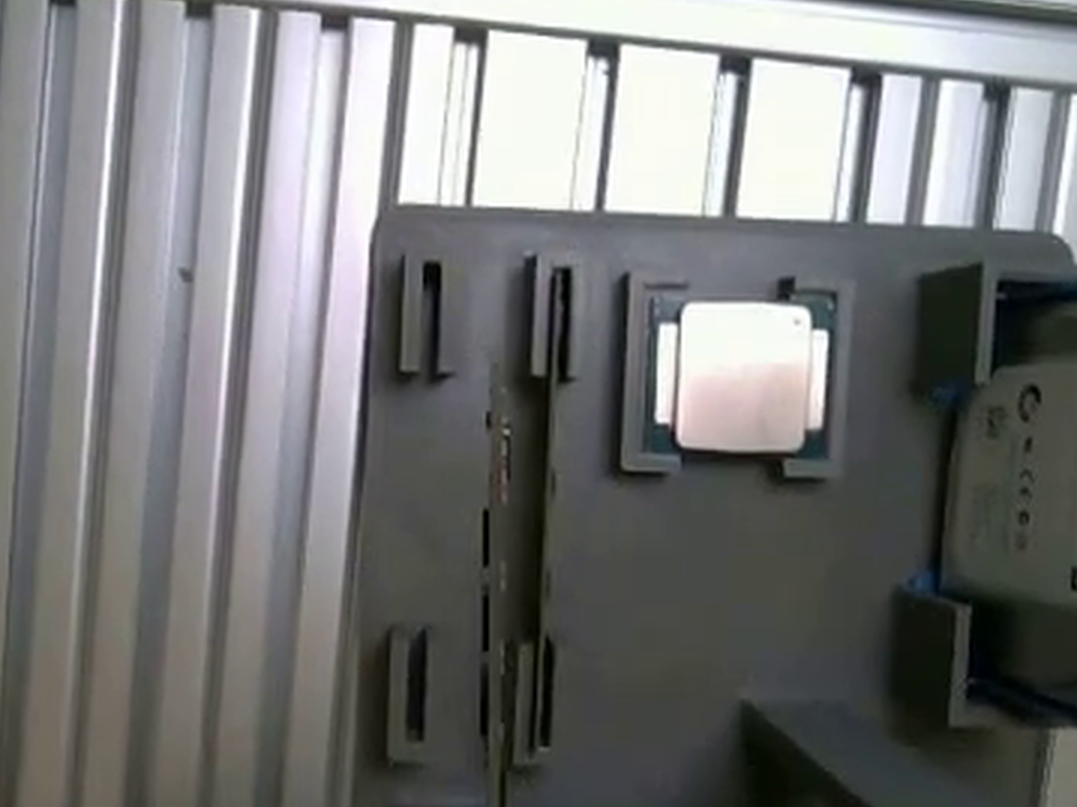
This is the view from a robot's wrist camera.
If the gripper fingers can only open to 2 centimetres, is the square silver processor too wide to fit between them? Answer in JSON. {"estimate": true}
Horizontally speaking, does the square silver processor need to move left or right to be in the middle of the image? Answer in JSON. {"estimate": "left"}
